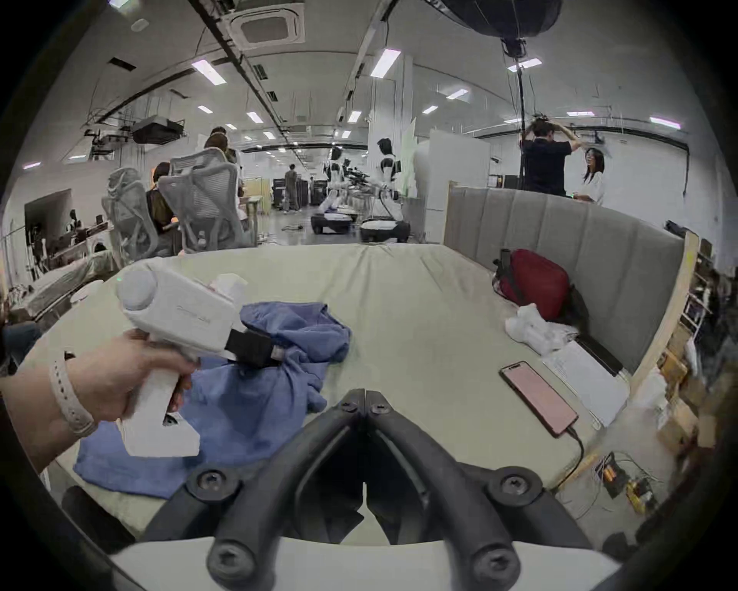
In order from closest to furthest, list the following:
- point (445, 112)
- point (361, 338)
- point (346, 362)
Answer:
point (346, 362) → point (361, 338) → point (445, 112)

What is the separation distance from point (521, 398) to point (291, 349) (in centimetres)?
38.8

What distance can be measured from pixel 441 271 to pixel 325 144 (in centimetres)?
798.7

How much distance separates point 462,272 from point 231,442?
32.70 inches

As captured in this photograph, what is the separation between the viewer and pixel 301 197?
7071 millimetres

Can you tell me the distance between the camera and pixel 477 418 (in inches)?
10.13

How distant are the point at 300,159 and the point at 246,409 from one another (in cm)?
844.1

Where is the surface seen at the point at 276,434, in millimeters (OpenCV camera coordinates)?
(-107, 161, 206)

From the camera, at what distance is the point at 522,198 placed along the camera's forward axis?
1.985 ft

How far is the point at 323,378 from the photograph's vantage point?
1.020 ft

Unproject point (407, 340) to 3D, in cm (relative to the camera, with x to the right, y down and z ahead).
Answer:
(7.6, 8.7, 41.9)

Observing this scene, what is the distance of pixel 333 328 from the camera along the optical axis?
0.40 metres

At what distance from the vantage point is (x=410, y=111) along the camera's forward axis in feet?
14.54

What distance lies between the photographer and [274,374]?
276 mm

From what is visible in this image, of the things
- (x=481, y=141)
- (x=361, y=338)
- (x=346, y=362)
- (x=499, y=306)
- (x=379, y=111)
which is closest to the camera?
(x=346, y=362)

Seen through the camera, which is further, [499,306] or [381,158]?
[381,158]

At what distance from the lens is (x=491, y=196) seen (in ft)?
2.49

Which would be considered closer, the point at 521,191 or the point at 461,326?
the point at 461,326

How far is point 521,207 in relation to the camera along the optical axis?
24.13 inches

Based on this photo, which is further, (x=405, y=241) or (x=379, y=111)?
(x=379, y=111)

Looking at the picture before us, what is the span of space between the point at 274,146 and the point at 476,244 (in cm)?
821.6

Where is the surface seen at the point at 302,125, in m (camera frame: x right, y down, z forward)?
(-2.385, -6.083, 6.052)

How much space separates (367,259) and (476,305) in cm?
46.7
